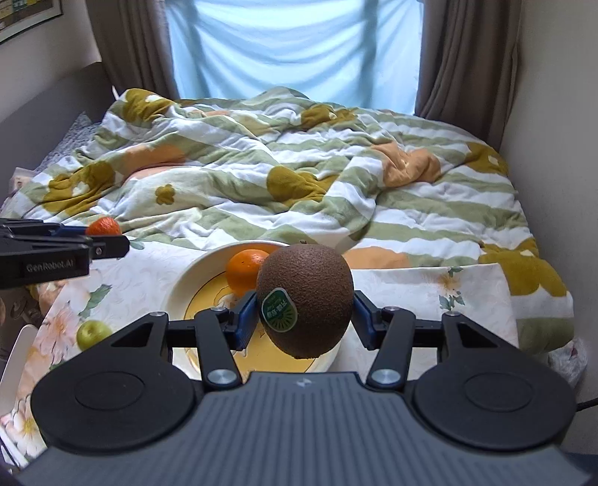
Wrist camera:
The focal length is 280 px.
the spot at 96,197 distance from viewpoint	784 mm
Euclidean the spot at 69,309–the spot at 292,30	1396 mm
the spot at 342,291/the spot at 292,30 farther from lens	the spot at 292,30
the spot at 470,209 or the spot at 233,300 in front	the spot at 233,300
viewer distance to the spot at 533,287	385 mm
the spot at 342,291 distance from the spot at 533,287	507 mm
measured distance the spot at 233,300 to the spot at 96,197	820 mm
